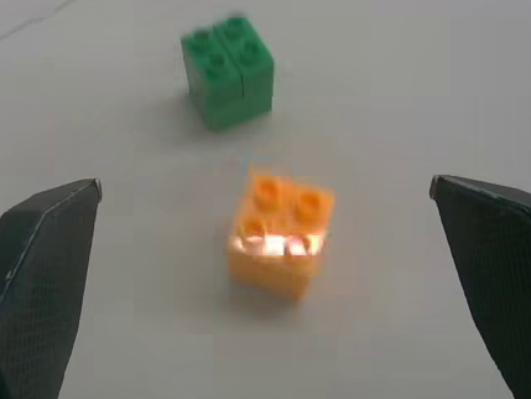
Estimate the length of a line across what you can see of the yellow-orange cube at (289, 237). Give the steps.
Actual span ≈ 3.3 cm
Endpoints: (235, 221), (322, 248)
Span in pixels = √((322 - 235)² + (248 - 221)²) = 91 px
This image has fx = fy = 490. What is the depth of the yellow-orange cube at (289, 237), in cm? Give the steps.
Distance from the camera = focal length × actual span / span in pixels = 490 × 3.3 / 91 = 17.8 cm
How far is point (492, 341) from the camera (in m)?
0.081
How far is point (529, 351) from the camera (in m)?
0.071
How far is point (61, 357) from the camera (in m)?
0.076
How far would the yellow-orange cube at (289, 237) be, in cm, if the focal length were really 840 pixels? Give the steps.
Distance from the camera = focal length × actual span / span in pixels = 840 × 3.3 / 91 = 30.5 cm
